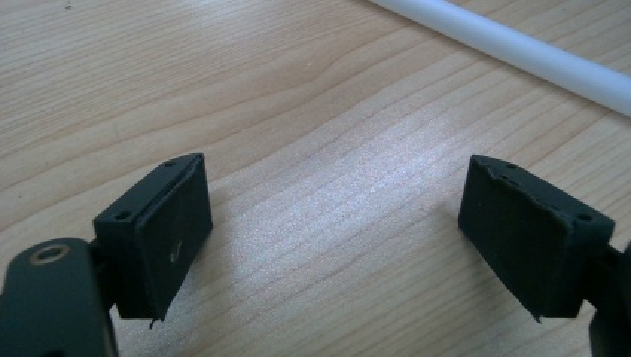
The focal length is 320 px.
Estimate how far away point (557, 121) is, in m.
0.121
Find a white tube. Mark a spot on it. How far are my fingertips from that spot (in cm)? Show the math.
Where the fingertips would meet: pixel (329, 164), depth ≈ 10.8 cm
White tube: pixel (514, 48), depth ≈ 13.1 cm
Ahead = object depth − fingertip depth = 13.1 − 10.8 = 2.3 cm
Right of the fingertips ≈ 7.7 cm
Down from the fingertips ≈ -4.9 cm
Distance = √(ahead² + right² + down²) = √(2.3² + 7.7² + (-4.9)²) = 9.4 cm
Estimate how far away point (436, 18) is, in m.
0.139
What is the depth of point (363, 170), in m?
0.111
